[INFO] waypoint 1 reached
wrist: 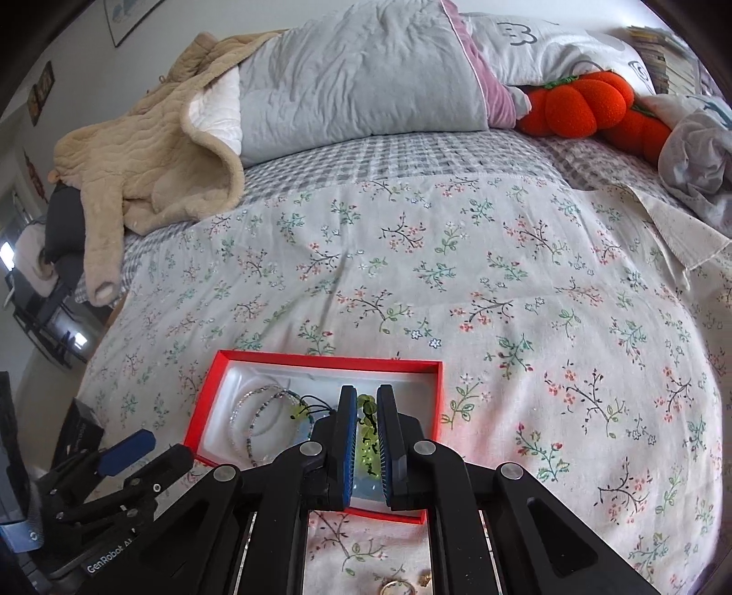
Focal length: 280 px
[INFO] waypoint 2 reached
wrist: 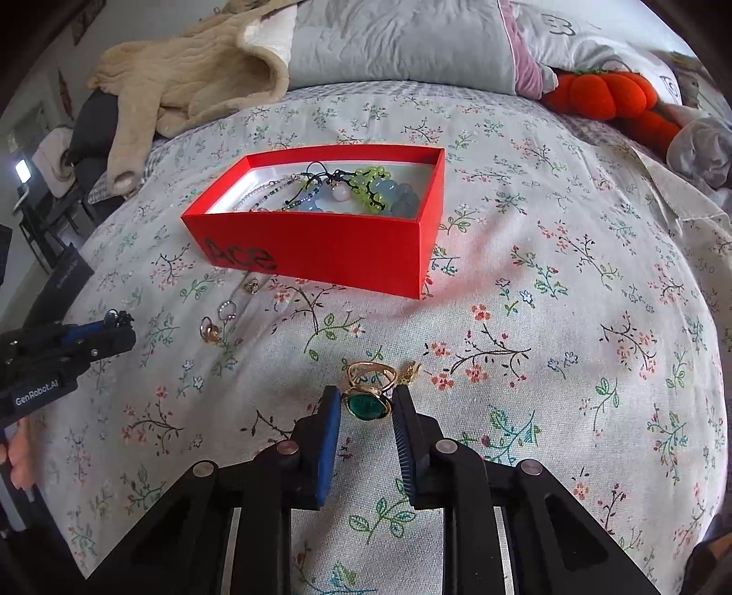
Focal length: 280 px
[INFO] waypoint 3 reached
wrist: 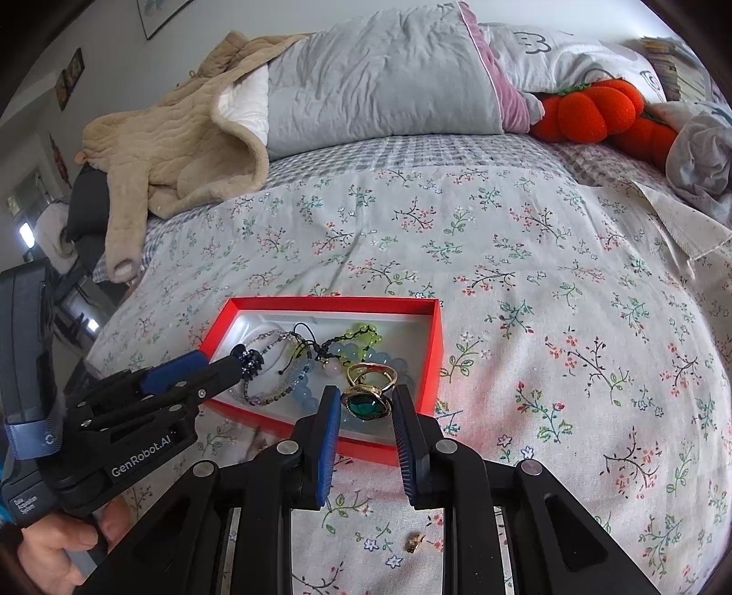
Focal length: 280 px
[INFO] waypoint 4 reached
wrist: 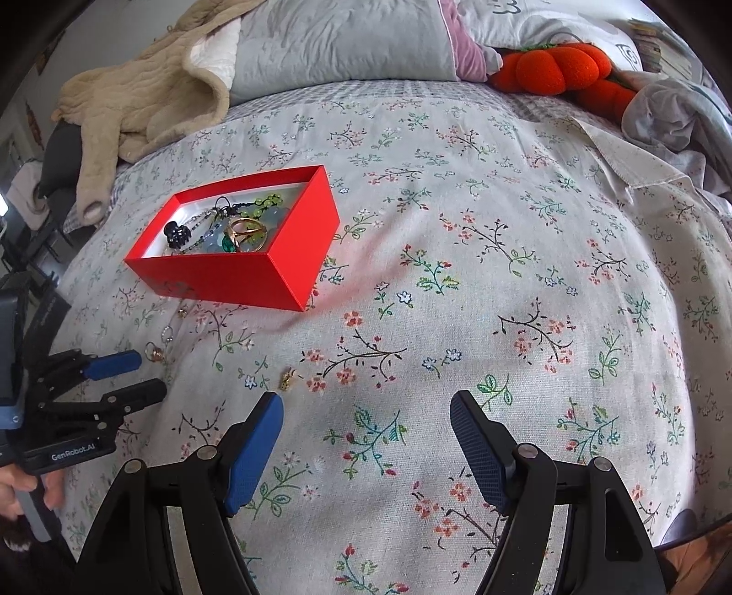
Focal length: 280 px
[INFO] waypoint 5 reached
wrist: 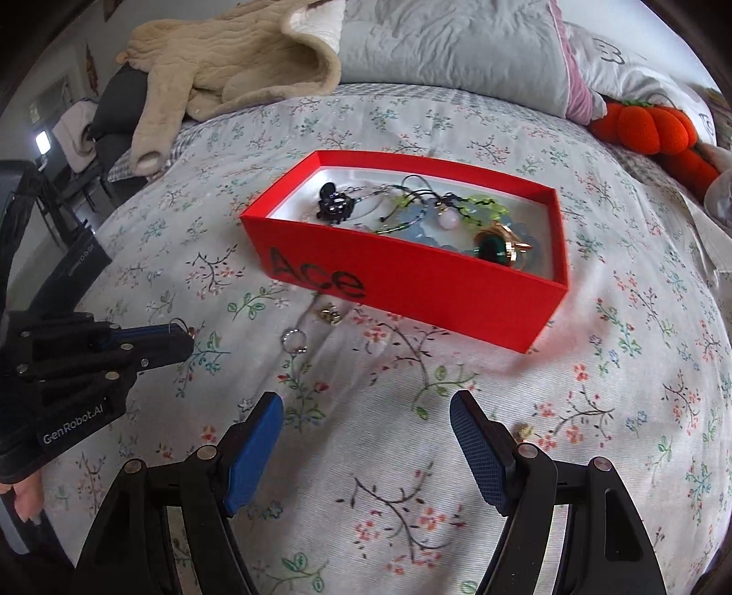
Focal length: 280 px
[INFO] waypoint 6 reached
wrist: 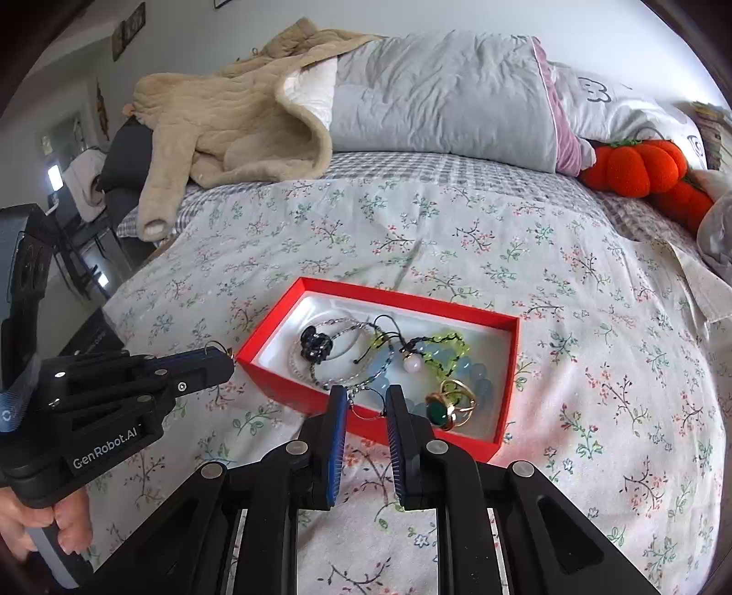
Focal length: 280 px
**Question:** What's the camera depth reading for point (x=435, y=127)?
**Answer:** approximately 51.8 cm

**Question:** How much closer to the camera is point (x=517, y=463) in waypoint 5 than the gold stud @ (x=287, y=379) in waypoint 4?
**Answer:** 9.3 cm

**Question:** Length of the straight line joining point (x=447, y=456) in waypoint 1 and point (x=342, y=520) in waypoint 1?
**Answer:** approximately 13.7 cm

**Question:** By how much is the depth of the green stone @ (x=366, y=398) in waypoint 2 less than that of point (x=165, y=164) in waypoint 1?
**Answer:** 48.1 cm

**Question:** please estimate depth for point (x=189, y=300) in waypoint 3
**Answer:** approximately 34.7 cm

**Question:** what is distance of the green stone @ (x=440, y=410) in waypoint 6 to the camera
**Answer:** approximately 13.5 cm

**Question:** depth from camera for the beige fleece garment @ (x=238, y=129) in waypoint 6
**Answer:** approximately 69.4 cm

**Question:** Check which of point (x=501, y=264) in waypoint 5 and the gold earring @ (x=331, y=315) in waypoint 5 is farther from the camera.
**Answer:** the gold earring @ (x=331, y=315) in waypoint 5

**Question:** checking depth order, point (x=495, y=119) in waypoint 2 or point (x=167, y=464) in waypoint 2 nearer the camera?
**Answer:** point (x=167, y=464) in waypoint 2

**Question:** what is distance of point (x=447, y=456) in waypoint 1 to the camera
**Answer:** approximately 7.3 cm

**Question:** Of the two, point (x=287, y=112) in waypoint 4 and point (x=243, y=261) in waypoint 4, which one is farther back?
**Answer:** point (x=287, y=112) in waypoint 4

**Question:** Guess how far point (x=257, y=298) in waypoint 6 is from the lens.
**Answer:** approximately 30.9 cm

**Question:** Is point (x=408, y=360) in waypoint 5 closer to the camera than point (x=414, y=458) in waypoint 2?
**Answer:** no

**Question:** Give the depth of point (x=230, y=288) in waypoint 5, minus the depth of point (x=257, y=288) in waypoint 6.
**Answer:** -13.5 cm

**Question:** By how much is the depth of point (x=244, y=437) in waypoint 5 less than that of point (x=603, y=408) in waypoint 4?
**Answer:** 3.7 cm

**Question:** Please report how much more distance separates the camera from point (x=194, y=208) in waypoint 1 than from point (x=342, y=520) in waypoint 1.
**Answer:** approximately 25.9 cm

